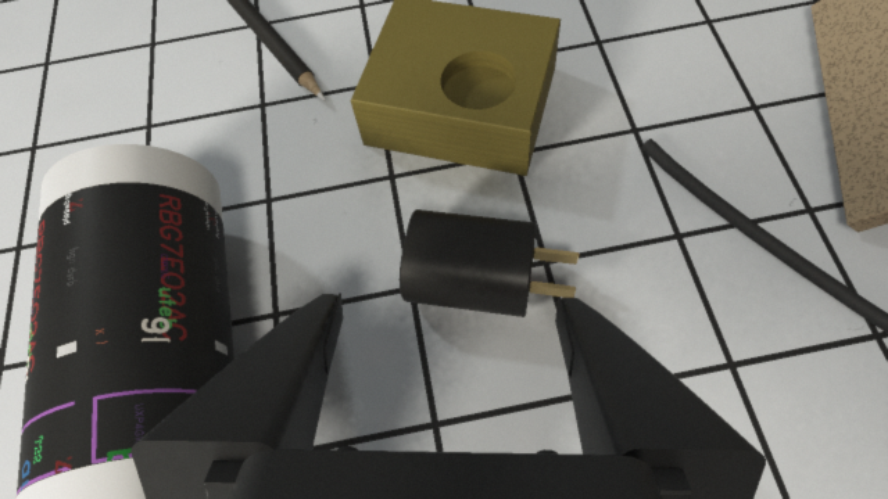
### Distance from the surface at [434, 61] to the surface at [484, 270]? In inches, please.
approximately 4 inches

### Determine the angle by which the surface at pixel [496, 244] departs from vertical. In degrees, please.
approximately 90°

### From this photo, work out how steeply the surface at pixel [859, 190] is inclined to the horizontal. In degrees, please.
approximately 51°

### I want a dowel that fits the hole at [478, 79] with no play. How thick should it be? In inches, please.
approximately 1 inch

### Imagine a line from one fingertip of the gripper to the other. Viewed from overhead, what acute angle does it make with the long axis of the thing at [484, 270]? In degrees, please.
approximately 9°

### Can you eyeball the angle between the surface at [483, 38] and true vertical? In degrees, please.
approximately 90°

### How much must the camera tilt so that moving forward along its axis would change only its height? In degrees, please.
approximately 28°

